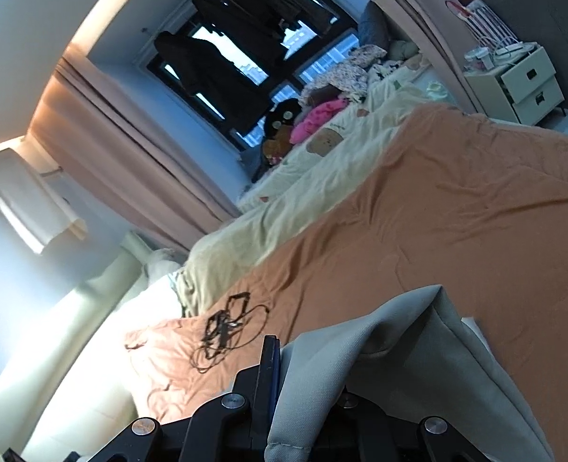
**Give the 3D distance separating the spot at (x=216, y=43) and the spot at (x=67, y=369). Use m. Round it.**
2.49 metres

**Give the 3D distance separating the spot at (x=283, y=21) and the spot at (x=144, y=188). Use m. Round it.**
1.44 metres

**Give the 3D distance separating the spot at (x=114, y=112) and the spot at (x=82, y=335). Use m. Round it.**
1.35 metres

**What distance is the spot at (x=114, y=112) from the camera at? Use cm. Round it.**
154 centimetres

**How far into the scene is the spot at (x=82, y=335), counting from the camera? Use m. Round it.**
1.19 metres

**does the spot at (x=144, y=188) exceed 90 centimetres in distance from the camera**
yes

